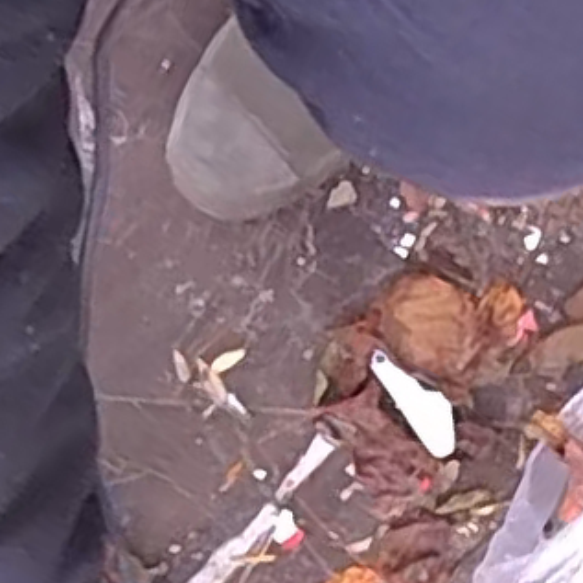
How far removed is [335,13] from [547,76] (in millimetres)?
47

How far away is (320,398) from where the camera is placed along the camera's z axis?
0.55 metres

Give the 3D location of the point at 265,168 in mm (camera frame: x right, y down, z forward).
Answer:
(-13, -63, 584)

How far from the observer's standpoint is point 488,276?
22.94 inches

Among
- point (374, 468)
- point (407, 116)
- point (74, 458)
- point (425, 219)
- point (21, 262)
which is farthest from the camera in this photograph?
point (425, 219)

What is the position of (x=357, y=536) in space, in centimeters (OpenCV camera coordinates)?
(3.1, 11.6, 52.2)

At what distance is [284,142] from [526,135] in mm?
339

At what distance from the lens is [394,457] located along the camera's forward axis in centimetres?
53.3

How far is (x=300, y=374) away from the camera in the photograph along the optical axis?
1.867 feet

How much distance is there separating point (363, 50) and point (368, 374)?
1.072 feet

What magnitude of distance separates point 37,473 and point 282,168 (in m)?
0.28

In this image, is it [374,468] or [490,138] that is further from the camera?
[374,468]

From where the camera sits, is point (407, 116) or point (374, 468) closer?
point (407, 116)

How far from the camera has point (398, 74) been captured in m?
0.24

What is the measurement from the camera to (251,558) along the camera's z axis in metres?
0.53

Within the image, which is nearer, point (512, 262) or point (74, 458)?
point (74, 458)

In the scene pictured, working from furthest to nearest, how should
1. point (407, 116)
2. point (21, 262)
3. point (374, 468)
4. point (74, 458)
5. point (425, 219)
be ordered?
point (425, 219), point (374, 468), point (74, 458), point (21, 262), point (407, 116)

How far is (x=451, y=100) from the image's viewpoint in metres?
0.24

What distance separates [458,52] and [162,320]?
0.38 m

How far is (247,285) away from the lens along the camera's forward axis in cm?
59.9

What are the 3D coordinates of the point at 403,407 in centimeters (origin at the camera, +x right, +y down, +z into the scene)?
(5.5, 5.6, 53.9)

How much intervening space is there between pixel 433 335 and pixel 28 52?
0.31 metres

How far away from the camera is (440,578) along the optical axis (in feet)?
1.65
